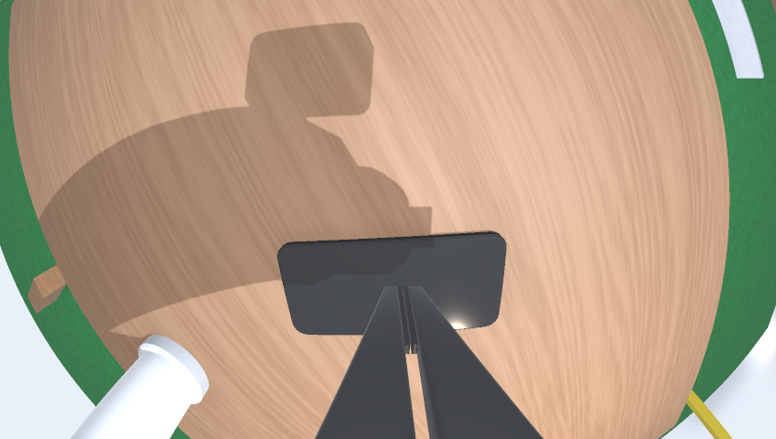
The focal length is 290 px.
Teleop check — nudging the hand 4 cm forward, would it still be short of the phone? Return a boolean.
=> True
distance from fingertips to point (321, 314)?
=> 9.0 cm
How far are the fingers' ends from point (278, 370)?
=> 17.5 cm
